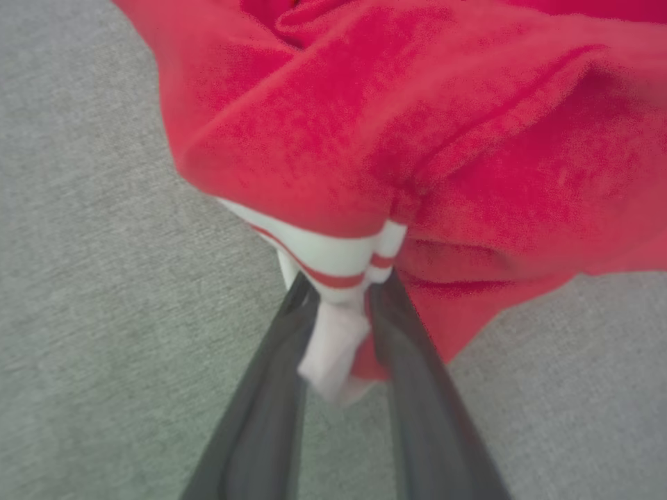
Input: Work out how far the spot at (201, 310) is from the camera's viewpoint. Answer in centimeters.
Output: 11.0 centimeters.
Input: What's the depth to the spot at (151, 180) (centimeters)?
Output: 11.8 centimeters.
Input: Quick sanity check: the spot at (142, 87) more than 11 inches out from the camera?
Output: No.
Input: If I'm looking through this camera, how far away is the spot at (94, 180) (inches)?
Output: 4.7 inches.
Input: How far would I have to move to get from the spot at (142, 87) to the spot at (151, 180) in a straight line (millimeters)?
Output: 38 millimeters.
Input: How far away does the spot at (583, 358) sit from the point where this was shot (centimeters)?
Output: 11.0 centimeters.
